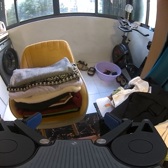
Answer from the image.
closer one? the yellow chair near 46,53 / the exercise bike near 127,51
The yellow chair.
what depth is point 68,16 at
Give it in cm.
143.8 centimeters.
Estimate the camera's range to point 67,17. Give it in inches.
54.4 inches.
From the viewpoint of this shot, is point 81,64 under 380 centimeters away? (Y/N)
Y.
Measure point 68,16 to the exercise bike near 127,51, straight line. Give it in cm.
119.7 centimeters.
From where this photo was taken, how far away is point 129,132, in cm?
8.0 centimeters.
